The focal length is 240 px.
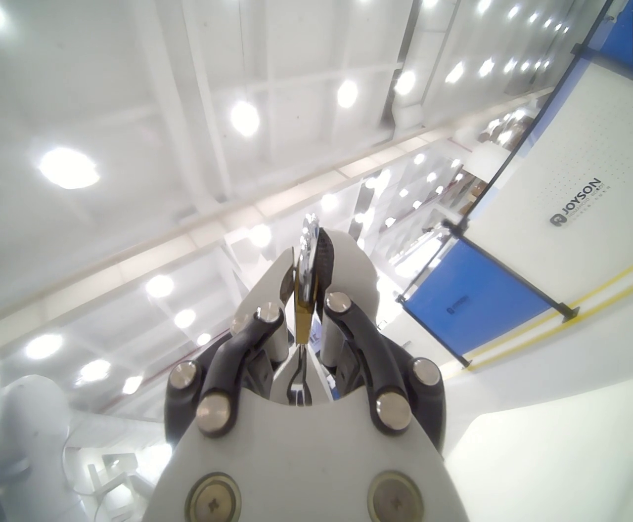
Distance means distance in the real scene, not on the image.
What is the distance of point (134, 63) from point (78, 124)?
85.0 cm

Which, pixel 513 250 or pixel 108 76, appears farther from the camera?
pixel 108 76

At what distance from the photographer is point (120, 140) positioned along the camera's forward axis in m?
2.651

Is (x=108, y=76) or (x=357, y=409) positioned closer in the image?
(x=357, y=409)

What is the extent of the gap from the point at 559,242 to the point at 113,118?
4.029 m

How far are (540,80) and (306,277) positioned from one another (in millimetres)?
11247

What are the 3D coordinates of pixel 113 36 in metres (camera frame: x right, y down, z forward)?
(-1.847, -2.028, 2.041)

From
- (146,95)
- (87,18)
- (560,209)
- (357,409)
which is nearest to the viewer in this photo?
(357,409)

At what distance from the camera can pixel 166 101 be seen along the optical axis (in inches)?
95.74

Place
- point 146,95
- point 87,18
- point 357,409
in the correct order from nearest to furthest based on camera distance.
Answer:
1. point 357,409
2. point 87,18
3. point 146,95

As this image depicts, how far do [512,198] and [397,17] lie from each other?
13.241 feet

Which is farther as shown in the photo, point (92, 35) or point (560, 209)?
point (92, 35)

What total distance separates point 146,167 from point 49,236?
4.572ft

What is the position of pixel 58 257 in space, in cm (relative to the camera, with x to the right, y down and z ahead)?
(-306.9, 9.3, 275.5)

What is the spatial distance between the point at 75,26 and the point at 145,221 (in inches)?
85.20

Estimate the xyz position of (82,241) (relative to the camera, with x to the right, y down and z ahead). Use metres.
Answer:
(-2.881, -0.105, 2.910)

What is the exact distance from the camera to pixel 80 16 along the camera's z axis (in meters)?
1.802

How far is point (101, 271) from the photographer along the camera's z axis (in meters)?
2.784

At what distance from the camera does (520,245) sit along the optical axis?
155.7 cm

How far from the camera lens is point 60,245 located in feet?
9.104

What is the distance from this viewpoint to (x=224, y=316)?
568.9 cm

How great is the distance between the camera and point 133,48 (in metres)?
2.196

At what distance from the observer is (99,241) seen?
3009mm
